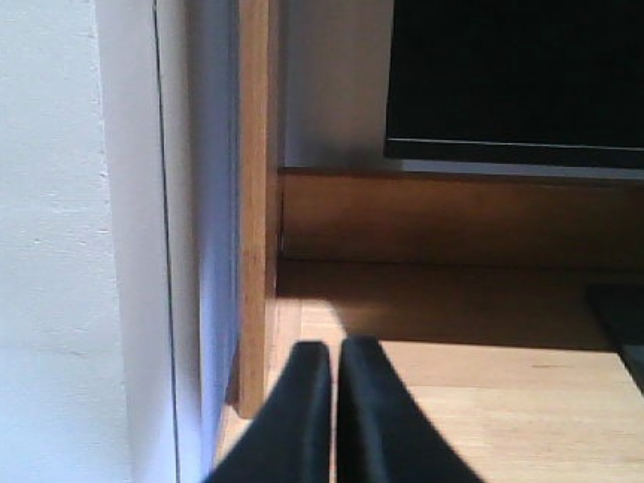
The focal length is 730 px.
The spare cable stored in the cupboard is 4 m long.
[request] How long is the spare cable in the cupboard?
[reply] 4 m
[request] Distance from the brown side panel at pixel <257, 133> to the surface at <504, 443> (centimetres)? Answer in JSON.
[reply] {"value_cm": 23.2}
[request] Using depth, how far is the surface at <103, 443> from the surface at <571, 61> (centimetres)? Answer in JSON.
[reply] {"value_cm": 34.5}
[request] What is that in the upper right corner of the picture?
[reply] It is a large, flat black panel that looks like a screen.
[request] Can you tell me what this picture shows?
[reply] Two dark gripper fingers point toward a light wooden surface with a brown wooden frame, a white wall on the left and a large dark panel at the upper right.
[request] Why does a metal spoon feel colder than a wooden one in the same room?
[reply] Metal conducts heat away from your hand faster than wood does.
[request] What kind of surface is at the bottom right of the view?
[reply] A light wooden surface
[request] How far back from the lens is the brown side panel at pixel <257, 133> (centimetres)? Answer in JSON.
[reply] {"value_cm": 38.3}
